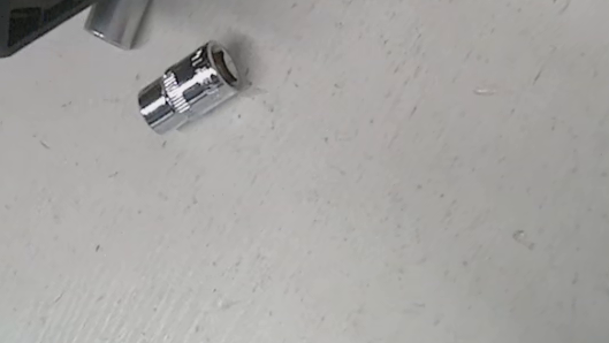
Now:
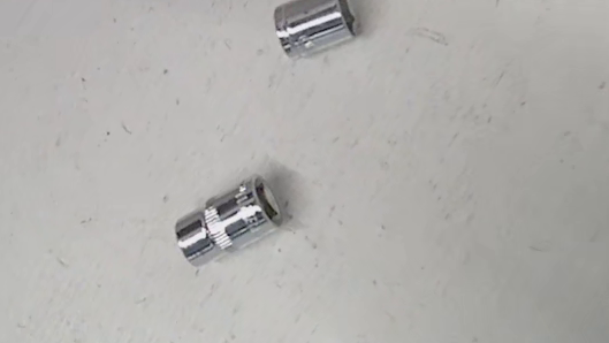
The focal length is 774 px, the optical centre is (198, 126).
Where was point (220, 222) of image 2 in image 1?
[178, 87]
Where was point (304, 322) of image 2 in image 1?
[259, 183]
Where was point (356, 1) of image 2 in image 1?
out of view
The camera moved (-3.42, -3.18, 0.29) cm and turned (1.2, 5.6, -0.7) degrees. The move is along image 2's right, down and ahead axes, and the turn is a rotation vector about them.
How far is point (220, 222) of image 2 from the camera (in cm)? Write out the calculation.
Same point in image 1: (178, 87)
Lens distortion: small, but non-square pixels can throw off triangulation
Depth by eye ≈ 22.4 cm
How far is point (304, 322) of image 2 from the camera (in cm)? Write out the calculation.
Same point in image 1: (259, 183)
Lens distortion: small, but non-square pixels can throw off triangulation
Depth by eye ≈ 21.8 cm
